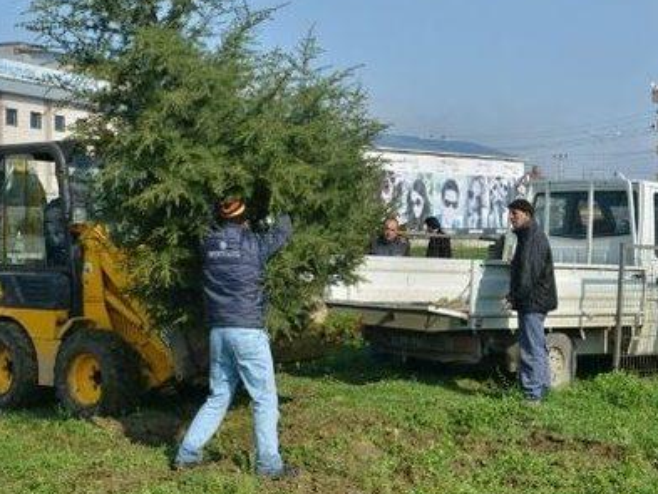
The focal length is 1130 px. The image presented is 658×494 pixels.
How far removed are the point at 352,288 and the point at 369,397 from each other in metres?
1.38

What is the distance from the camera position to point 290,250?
8229mm

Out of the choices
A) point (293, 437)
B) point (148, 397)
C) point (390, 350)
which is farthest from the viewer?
point (390, 350)

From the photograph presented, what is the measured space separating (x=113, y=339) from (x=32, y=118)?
195 ft

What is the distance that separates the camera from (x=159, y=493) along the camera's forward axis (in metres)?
6.70

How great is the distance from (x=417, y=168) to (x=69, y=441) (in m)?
33.7

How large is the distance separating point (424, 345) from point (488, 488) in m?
3.97

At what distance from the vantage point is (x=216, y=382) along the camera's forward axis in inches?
297

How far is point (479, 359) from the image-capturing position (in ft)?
34.2

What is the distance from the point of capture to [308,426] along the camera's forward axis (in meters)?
8.15

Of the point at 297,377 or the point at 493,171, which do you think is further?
the point at 493,171

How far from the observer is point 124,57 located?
8083 millimetres

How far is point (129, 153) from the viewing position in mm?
7850

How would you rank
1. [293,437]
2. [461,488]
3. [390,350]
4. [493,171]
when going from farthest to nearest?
[493,171] → [390,350] → [293,437] → [461,488]

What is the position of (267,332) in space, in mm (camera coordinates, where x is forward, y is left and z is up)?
(8030, 439, -606)

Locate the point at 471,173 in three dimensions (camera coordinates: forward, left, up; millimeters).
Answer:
(44611, -5609, 2903)

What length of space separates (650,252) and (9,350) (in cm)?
649

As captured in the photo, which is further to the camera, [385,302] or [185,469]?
[385,302]

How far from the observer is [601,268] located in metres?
11.1

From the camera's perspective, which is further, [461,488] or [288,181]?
[288,181]

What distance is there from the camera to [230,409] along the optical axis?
8.83m

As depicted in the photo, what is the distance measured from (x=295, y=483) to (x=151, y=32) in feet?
10.7

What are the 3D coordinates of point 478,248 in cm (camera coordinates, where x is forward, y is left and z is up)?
(1432, -189, -2)
